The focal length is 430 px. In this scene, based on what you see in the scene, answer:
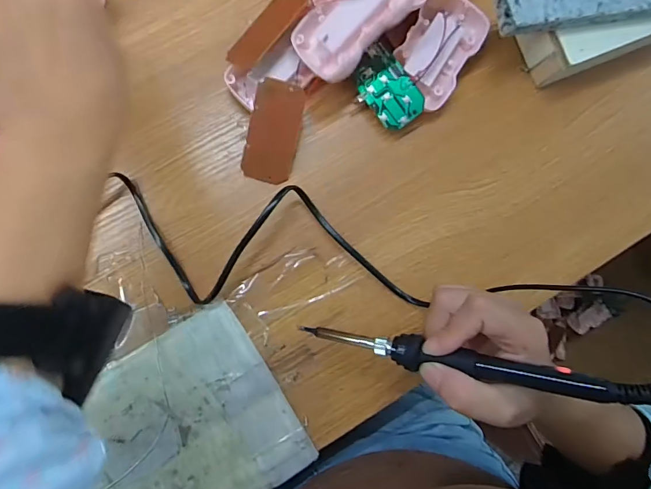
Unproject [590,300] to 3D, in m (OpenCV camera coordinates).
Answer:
(0.690, 0.145, 1.135)

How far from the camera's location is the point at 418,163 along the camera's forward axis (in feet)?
1.176

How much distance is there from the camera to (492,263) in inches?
14.06

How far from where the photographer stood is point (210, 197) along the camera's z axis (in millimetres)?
336

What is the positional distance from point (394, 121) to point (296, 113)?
7.8cm

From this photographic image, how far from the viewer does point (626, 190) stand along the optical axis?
1.227 ft

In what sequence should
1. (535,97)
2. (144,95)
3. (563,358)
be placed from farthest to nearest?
1. (563,358)
2. (535,97)
3. (144,95)

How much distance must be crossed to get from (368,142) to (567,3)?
0.556 feet

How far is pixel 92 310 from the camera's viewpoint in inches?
8.22

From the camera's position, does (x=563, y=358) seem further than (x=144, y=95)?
Yes

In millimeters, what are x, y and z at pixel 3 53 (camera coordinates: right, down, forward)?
(-145, -86, 191)

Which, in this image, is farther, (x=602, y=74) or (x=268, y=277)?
(x=602, y=74)

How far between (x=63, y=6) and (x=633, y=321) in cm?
132.3

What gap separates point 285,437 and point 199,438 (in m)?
0.063

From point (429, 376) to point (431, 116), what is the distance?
209 mm

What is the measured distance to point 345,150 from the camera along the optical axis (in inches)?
13.71

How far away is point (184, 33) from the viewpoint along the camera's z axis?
0.337 m

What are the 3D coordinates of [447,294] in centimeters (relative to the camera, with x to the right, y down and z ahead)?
(7.7, 3.1, 27.2)

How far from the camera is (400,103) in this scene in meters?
0.339

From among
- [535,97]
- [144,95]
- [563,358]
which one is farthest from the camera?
[563,358]

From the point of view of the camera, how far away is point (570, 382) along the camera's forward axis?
23.9 cm

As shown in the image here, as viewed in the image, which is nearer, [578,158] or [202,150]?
[202,150]

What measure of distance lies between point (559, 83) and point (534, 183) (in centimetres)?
8.6
